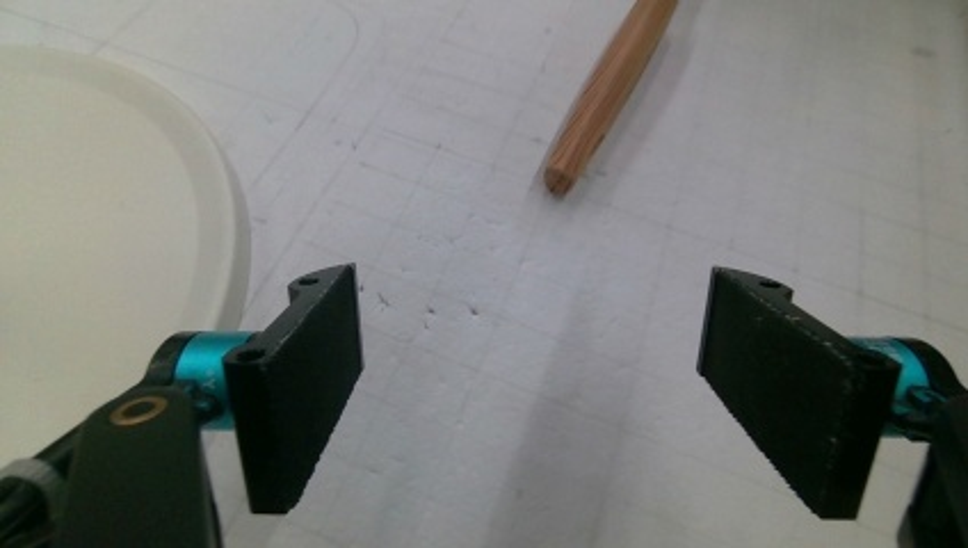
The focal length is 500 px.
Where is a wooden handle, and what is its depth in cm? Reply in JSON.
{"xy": [624, 62], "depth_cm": 20.3}
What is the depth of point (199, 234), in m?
0.17
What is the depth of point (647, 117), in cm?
21.7
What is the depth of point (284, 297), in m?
0.17
